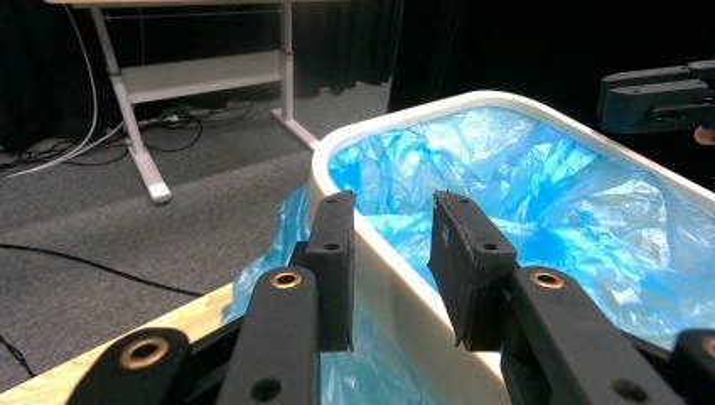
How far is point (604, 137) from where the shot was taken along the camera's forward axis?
20.6 centimetres

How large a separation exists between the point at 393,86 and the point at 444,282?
147.9 cm

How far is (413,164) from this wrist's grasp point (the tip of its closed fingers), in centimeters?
7.7

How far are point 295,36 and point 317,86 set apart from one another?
1.194 feet

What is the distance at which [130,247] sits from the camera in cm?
124.3

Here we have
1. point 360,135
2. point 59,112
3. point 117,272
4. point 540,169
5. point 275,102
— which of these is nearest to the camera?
point 360,135

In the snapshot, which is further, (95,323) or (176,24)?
(176,24)

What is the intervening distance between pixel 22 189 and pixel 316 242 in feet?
5.981

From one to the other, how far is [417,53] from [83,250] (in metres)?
1.357

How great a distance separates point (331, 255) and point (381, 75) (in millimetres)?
2625

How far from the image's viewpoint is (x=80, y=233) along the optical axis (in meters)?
1.263

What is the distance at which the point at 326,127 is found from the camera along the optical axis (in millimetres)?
2019

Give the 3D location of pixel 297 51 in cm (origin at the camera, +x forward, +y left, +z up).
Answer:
(204.4, 34.1, 85.2)

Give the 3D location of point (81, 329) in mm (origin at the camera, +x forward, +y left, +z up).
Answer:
(1013, 773, -352)

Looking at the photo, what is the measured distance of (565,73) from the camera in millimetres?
1069

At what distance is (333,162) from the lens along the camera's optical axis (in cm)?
16.8

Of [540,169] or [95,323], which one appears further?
[95,323]

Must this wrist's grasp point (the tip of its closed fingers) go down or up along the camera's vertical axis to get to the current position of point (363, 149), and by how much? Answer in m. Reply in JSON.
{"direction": "up", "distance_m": 0.034}

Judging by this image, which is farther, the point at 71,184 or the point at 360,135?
the point at 71,184

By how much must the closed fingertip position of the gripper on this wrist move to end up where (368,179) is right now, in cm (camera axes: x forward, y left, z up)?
(6.3, 0.5, 1.9)

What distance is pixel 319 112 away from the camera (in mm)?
2145

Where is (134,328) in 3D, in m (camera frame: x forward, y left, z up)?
(1.037, 0.641, -0.355)

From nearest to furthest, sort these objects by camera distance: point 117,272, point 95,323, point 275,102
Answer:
point 95,323 → point 117,272 → point 275,102

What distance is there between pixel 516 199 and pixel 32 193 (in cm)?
177.5

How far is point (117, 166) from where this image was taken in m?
1.556

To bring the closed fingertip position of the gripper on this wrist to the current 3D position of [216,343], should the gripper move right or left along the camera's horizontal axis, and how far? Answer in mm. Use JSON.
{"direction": "left", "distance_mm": 35}

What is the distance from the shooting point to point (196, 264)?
4.018 ft
